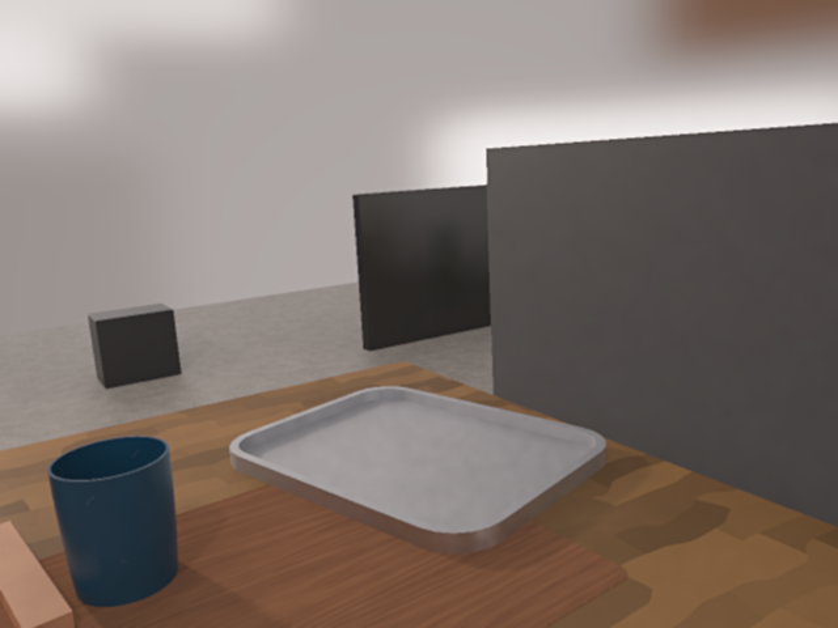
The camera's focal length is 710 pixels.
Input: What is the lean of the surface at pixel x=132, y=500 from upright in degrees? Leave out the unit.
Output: 1
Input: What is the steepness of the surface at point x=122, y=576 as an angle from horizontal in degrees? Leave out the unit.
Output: 86
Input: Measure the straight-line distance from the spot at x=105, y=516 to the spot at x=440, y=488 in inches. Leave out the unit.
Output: 8
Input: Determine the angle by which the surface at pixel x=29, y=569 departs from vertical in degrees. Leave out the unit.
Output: 90
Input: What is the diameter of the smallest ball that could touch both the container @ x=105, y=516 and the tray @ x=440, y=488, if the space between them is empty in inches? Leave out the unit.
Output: 3
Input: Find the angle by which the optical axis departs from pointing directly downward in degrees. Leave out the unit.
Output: 78
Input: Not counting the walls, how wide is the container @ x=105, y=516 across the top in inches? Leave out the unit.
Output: 2
